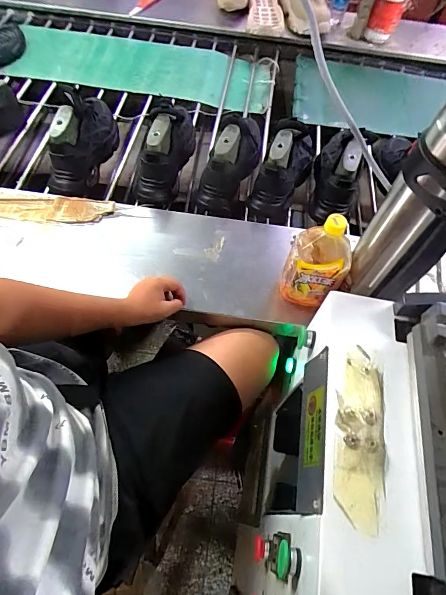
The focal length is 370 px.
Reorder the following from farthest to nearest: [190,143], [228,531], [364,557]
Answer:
[228,531]
[190,143]
[364,557]

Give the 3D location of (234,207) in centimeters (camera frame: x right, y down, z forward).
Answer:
(2.7, -21.5, 88.5)

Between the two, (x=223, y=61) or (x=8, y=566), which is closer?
(x=8, y=566)

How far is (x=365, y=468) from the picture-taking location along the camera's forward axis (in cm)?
44.1

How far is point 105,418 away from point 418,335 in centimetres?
45.6

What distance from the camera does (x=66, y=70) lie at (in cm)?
116.8

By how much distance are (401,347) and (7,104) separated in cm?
106.8

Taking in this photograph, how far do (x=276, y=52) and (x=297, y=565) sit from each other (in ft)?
5.09

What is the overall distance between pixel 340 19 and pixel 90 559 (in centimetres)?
191.0

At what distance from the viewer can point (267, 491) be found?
810 millimetres

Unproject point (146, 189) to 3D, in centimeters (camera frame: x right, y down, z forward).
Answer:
(-18.1, -25.3, 87.2)

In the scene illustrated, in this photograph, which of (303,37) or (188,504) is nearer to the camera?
(188,504)

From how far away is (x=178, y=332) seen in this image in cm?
125.9

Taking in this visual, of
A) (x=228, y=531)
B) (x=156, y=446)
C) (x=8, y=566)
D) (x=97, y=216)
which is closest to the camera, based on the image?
(x=8, y=566)

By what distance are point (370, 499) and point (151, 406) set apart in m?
0.33

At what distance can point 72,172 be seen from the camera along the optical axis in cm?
87.1

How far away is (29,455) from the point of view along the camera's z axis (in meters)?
0.31

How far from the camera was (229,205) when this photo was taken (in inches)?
34.63

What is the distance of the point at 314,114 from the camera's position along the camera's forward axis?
1.18 m

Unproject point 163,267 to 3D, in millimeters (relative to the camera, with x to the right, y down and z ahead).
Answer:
(-121, -62, 755)

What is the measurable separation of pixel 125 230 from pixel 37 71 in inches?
30.67

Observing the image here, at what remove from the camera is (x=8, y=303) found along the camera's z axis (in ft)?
1.77
